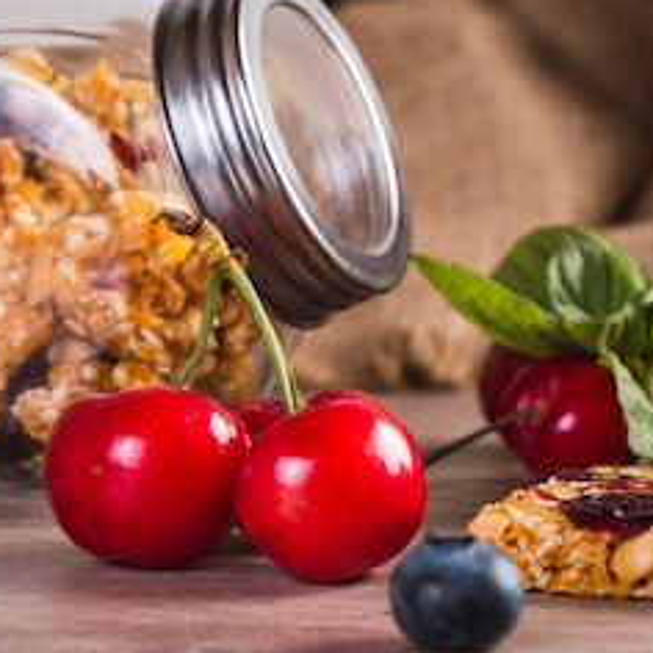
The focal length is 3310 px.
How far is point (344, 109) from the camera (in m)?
0.472
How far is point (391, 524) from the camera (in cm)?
40.3
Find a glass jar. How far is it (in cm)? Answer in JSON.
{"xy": [70, 200], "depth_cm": 43.9}
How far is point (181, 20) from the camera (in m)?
0.445
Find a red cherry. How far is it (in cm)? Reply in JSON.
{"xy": [145, 474], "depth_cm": 40.8}
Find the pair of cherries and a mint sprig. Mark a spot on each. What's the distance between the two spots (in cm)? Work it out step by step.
Pair of cherries: at (236, 463), depth ≈ 41.5 cm
Mint sprig: at (623, 302), depth ≈ 47.7 cm
Difference across the image ≈ 5.4 cm
Depth difference = 47.7 - 41.5 = 6.2 cm
Distance = sqrt(difference across the image^2 + depth difference^2) = sqrt(5.4^2 + 6.2^2) = 8.2 cm
